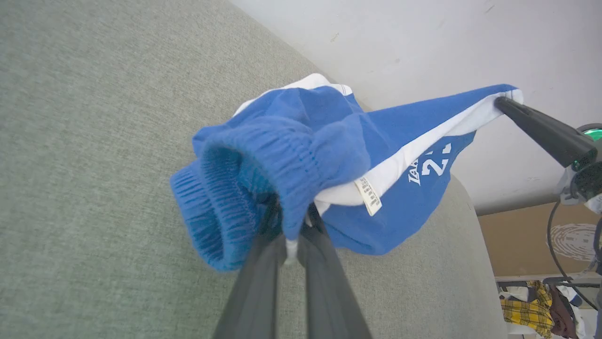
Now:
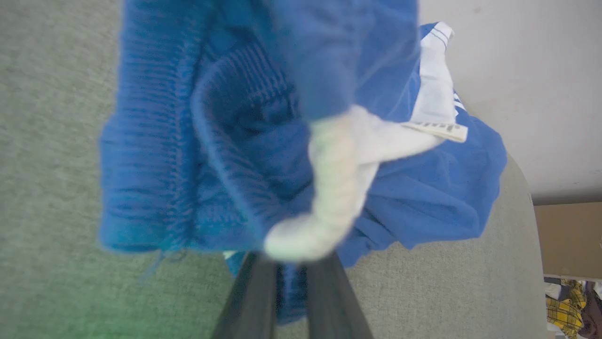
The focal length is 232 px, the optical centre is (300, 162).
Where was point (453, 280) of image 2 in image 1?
[382, 266]
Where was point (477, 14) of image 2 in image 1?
[397, 62]
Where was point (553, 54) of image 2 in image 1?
[462, 88]
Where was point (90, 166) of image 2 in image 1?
[113, 186]
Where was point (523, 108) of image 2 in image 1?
hidden
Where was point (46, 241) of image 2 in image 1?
[87, 231]
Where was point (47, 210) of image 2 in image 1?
[88, 213]
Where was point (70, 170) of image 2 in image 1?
[101, 189]
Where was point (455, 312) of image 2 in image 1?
[387, 292]
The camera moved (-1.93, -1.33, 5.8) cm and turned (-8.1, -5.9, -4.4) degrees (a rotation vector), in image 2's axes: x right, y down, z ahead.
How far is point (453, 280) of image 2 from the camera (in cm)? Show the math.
Match in image 1: (382, 266)
Lens distortion: small
Without the rotation = (382, 266) rotated by (8.1, 5.9, 4.4) degrees = (398, 239)
Parallax in x = 398 - 453 = -55 px
Pixels from centre = 398 - 300 = 98 px
Depth = (focal length · move right - pixels from centre · move ahead) / parallax = (232 · (-1.93) - 98 · 5.8) / (-55) = (-447.76 - 568.4) / (-55) = -1016.16 / (-55) = 18.5 cm
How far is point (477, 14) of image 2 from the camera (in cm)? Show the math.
Match in image 1: (397, 62)
Lens distortion: too large to triangulate
Depth ≈ 34.3 cm
